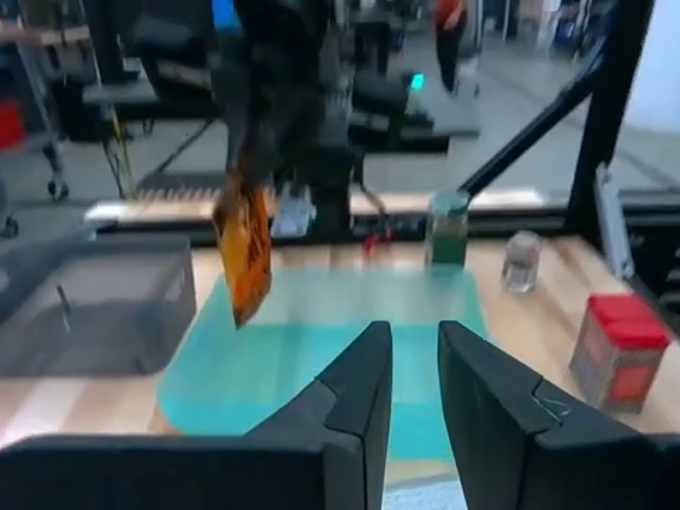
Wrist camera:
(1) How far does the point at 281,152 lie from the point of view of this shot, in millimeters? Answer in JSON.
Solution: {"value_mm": 323}
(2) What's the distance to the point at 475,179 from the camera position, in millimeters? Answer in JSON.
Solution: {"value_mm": 614}
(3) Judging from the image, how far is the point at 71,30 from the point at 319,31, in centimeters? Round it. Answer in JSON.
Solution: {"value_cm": 525}
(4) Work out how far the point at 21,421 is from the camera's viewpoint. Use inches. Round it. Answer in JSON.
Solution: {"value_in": 16}
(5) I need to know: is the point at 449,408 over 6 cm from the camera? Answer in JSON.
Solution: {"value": true}
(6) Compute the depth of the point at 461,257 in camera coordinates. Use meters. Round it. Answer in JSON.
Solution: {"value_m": 0.53}
